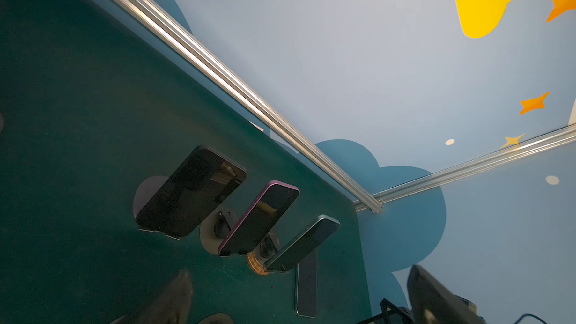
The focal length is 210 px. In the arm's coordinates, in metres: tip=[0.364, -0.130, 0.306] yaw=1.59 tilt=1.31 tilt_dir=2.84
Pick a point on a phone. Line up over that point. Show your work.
Phone: at (279, 194)
Spot straight below the gripper: (93, 320)
Gap right in the picture ≈ 0.123 m
Gap up in the picture ≈ 0.143 m
Picture right, in the arm's axes = (cos(yaw), sin(yaw)) = (cos(1.59), sin(1.59)) = (-0.019, 1.000)
Picture up, in the arm's axes = (-sin(yaw), cos(yaw)) = (-1.000, -0.019)
Move = gap right × picture right + gap up × picture up = 0.123 × (-0.019, 1.000) + 0.143 × (-1.000, -0.019) = (-0.145, 0.120) m
New position = tip + move = (0.364, -0.130) + (-0.145, 0.120) = (0.219, -0.010) m
Distance to move = √((-0.145)² + 0.120²) = 0.188 m
Lined up already (within 0.02 m)? 0.188 ≥ 0.02, so no
